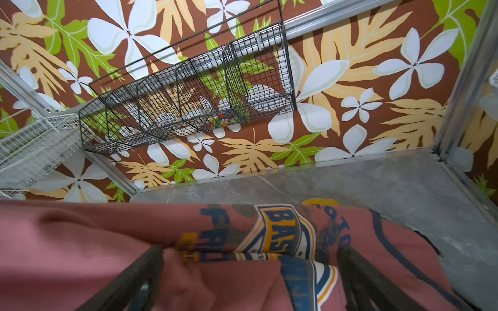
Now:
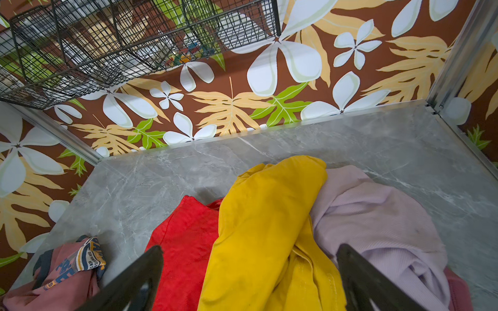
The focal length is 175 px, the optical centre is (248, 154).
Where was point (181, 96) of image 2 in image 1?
[212, 141]
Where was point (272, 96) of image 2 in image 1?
[289, 142]
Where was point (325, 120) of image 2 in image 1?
[337, 163]
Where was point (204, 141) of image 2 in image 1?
[228, 178]
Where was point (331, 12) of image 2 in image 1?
[337, 83]
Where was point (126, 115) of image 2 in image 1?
[165, 155]
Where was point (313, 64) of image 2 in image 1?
[324, 118]
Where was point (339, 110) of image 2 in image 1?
[350, 154]
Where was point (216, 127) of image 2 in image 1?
[239, 166]
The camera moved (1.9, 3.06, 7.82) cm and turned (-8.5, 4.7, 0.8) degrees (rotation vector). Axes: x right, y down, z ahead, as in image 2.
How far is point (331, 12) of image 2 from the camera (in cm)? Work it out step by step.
Same point in image 1: (337, 83)
Lens distortion: small, but non-square pixels can throw off triangulation
Estimated depth ~ 34.7 cm
